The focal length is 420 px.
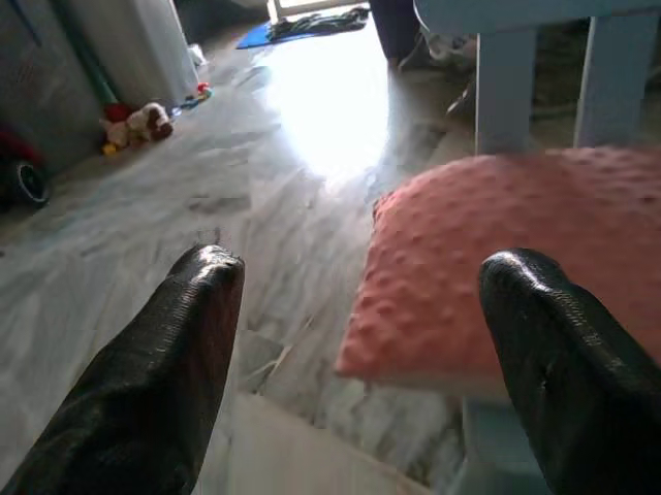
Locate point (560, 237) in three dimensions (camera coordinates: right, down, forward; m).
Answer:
(0.154, -0.009, 0.288)

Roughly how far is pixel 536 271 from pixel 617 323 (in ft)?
0.06

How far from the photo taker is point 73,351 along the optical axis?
829 mm

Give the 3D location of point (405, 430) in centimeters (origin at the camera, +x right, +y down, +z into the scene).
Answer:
(10.1, 26.3, 61.4)

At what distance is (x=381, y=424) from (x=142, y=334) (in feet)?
2.04

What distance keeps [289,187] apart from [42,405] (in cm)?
69.4

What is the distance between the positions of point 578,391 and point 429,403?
2.033ft

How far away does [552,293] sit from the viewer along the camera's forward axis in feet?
0.24

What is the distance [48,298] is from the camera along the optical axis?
37.37 inches

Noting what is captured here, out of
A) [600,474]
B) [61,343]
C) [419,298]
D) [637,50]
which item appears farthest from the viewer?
[61,343]

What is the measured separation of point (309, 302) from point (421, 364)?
0.56m

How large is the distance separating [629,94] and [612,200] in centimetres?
13.4

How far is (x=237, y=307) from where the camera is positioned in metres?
0.10

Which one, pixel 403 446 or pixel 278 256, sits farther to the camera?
pixel 278 256

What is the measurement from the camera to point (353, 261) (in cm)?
86.5

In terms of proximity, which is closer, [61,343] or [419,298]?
[419,298]

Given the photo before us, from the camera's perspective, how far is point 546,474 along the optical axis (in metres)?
0.07

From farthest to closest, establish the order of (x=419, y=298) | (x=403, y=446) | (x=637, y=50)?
(x=403, y=446) > (x=637, y=50) > (x=419, y=298)

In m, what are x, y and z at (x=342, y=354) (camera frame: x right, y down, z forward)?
(0.005, 0.072, 0.290)

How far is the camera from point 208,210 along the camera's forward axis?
3.558 feet

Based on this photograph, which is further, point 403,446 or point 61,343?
point 61,343

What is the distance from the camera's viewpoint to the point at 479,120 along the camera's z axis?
0.40 m

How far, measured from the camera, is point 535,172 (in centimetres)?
34.4
